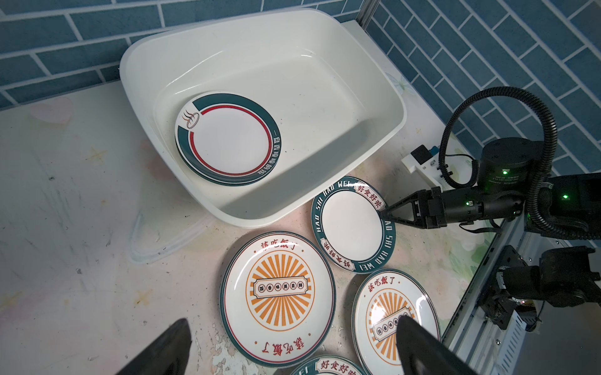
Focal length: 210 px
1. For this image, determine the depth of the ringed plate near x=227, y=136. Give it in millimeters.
Roughly 371 mm from the viewpoint.
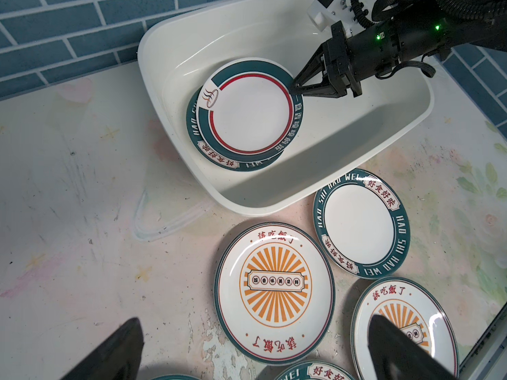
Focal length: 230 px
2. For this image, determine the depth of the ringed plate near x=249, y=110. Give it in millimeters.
Roughly 405 mm from the viewpoint.
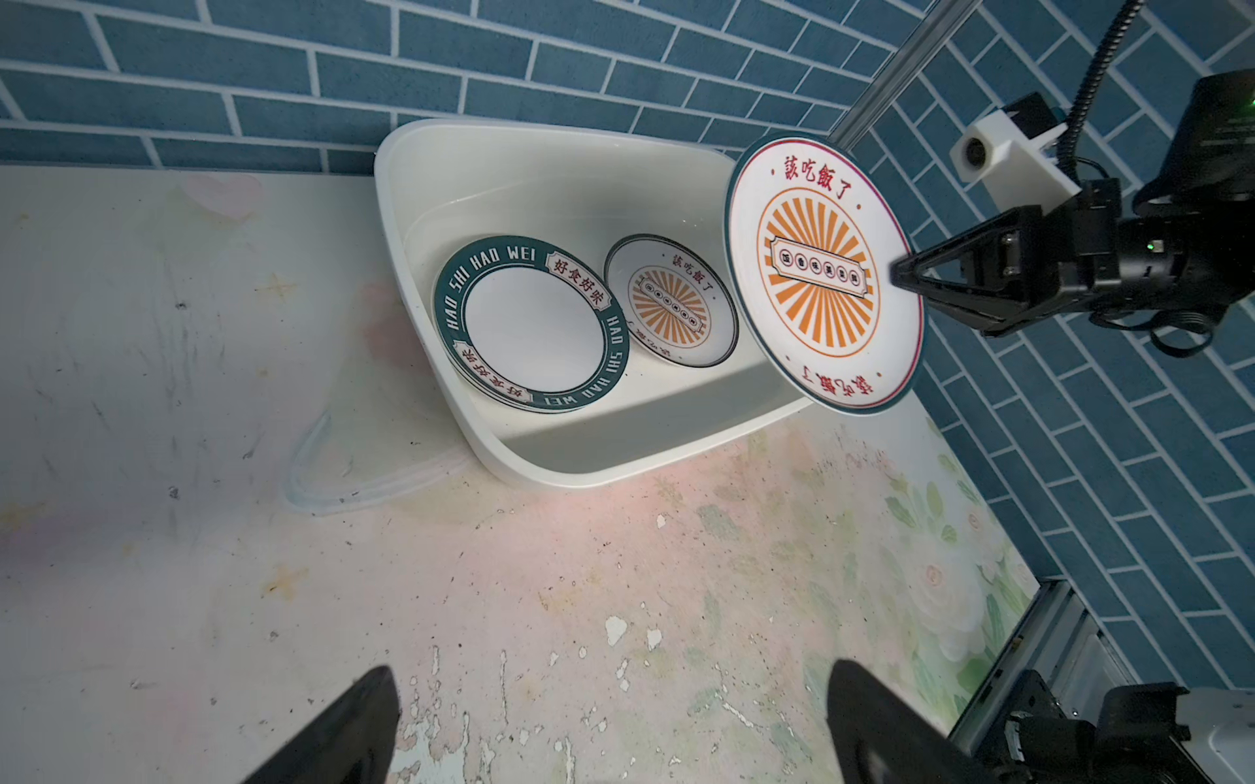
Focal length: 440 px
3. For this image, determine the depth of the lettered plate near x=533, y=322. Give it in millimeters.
Roughly 410 mm from the viewpoint.
